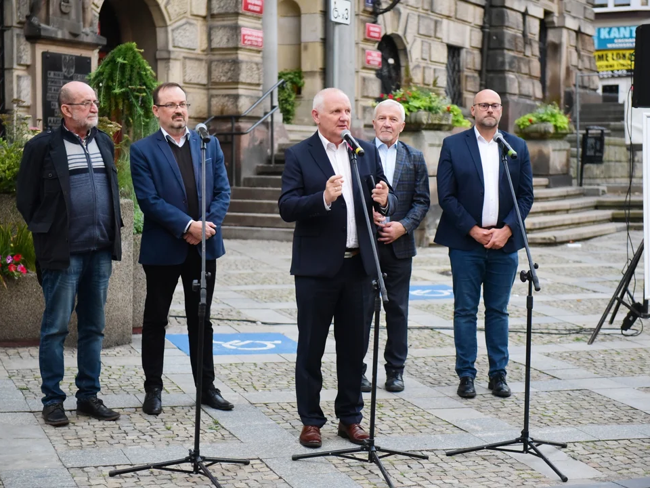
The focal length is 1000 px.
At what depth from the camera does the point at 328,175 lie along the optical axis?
552 cm

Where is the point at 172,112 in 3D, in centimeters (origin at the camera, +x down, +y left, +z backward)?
(-80, 93, -611)

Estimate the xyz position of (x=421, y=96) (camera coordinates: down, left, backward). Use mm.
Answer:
(-2294, -1503, -15602)

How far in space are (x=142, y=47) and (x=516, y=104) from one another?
11752mm

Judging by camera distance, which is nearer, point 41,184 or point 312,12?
point 41,184

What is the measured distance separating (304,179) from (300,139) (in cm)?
1320

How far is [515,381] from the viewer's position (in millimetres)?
7309

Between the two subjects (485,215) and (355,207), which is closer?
(355,207)

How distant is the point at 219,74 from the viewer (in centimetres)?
1749

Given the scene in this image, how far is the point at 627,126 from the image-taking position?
1411 centimetres

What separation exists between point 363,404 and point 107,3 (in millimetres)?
12817

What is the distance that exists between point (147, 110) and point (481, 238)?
11.0ft

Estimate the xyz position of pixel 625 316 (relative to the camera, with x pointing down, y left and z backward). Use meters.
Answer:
(0.71, -2.91, -9.70)

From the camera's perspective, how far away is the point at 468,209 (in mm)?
6870

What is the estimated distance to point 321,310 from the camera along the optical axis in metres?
5.60

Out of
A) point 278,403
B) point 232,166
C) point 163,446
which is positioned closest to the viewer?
point 163,446

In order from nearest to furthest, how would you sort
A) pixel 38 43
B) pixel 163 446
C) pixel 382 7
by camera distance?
pixel 163 446
pixel 38 43
pixel 382 7

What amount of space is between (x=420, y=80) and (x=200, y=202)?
17.1 m

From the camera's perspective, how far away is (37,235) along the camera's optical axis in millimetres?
5868

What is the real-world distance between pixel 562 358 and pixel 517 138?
1.96 meters

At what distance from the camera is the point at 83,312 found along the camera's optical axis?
6101 millimetres

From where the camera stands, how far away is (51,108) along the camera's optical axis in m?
14.1
